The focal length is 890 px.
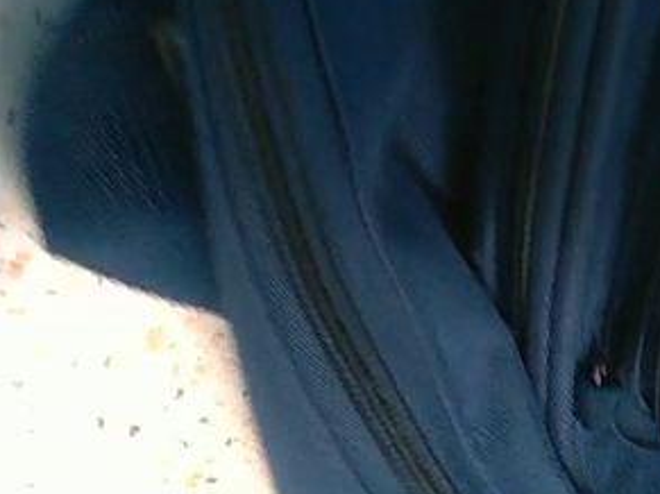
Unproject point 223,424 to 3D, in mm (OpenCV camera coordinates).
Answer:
(-19, 33, 169)

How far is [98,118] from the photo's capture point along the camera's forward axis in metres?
0.128

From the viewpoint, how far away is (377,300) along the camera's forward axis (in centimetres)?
11.6

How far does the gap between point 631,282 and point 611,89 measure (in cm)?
3.1

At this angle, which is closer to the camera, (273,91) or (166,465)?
(273,91)

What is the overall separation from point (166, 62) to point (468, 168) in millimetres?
44

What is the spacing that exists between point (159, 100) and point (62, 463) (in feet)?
0.209

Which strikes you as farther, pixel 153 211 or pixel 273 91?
pixel 153 211

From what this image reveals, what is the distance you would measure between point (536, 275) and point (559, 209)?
0.010 m

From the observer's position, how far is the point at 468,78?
0.115m

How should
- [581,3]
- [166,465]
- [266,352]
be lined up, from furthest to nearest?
[166,465] → [266,352] → [581,3]

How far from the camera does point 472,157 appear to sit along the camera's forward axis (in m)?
0.119

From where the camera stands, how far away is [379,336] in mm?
119

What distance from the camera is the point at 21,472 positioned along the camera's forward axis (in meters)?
0.147

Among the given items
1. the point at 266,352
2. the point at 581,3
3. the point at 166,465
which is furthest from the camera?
the point at 166,465

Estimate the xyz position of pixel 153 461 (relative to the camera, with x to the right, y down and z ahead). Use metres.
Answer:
(-0.031, 0.038, 0.162)

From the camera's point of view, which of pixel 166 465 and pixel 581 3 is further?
pixel 166 465

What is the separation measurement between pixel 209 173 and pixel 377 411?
0.134 feet

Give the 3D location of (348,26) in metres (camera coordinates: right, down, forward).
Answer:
(0.002, -0.026, 0.106)

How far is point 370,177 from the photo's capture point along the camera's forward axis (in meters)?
0.111

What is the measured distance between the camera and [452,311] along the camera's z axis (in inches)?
4.73

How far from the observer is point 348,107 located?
10.8cm

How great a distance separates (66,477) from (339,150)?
80 mm
